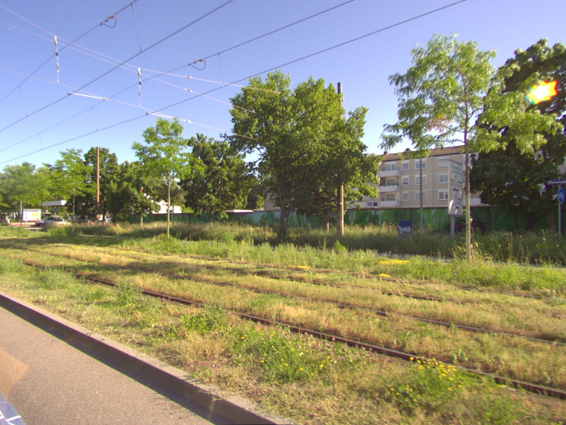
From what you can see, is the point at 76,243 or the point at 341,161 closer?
the point at 341,161

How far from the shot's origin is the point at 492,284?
25.7ft

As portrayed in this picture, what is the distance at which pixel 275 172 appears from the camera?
2293 centimetres

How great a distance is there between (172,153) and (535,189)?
20663 mm

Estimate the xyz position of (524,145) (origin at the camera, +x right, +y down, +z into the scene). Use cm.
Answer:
(652, -175, 989)

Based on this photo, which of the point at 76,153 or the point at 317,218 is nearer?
the point at 76,153

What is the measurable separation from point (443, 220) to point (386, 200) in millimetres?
43787

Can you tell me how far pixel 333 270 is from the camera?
9.85m

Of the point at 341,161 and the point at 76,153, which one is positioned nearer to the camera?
the point at 341,161

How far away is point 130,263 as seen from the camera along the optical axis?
433 inches

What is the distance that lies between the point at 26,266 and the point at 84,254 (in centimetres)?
449

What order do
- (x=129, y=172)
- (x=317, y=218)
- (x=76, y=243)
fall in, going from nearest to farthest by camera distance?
(x=76, y=243)
(x=317, y=218)
(x=129, y=172)

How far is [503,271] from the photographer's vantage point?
8.48 metres

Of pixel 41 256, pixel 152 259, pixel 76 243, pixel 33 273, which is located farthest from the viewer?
pixel 76 243

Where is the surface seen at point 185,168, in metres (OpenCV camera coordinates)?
(-4.54, -1.97, 16.13)

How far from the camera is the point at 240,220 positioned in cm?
3984

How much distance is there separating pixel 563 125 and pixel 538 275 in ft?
11.9

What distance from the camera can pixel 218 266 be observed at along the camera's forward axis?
10718 millimetres

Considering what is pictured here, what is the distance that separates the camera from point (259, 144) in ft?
73.7

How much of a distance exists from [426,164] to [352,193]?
42069mm

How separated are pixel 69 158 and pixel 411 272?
23331 mm

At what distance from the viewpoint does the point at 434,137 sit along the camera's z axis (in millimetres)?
10256

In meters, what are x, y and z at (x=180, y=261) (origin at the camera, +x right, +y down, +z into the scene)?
(-3.46, 1.61, 11.78)
